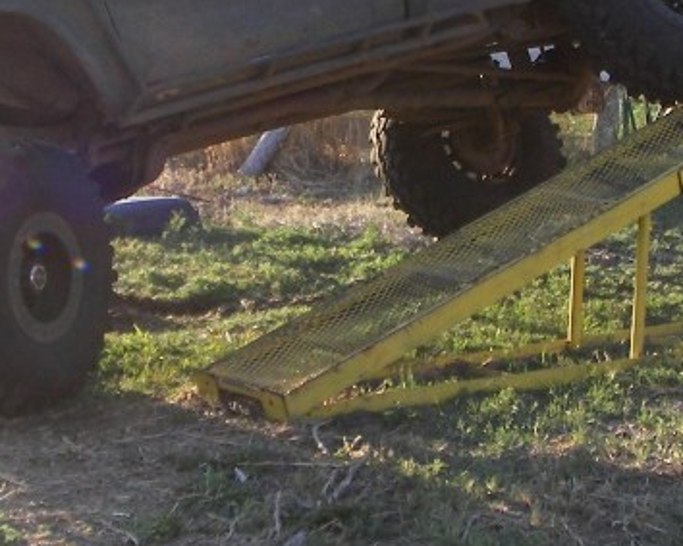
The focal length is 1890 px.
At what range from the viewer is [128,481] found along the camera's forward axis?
5.88 metres

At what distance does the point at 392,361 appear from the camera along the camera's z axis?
6.47 metres

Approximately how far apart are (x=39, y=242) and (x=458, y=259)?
61.5 inches

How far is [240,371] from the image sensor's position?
21.7 feet

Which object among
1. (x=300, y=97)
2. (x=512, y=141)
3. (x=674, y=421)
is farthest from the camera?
(x=512, y=141)

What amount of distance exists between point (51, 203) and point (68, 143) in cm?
65

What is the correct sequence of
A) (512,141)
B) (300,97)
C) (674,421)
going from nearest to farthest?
1. (674,421)
2. (300,97)
3. (512,141)

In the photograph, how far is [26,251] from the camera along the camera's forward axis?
6.44m

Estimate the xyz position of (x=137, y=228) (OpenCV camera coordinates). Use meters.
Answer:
(-1.11, -0.24, 10.26)

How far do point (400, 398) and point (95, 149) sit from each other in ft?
4.99

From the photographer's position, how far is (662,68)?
7559mm

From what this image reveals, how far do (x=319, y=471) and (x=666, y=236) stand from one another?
15.7 feet

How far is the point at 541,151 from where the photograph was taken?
30.8 ft

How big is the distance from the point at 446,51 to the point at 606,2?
67 centimetres

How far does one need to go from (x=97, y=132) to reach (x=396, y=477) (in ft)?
6.88

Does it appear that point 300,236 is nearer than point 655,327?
No

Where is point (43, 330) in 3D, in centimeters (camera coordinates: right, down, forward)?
(-103, 20, 650)

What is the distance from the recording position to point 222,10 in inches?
273

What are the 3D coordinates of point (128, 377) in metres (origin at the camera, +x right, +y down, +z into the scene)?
(-0.82, 0.40, 7.26)

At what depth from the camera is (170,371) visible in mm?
7326

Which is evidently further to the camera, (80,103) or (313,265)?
(313,265)

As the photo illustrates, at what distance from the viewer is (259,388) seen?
21.0ft

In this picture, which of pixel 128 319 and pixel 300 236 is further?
pixel 300 236
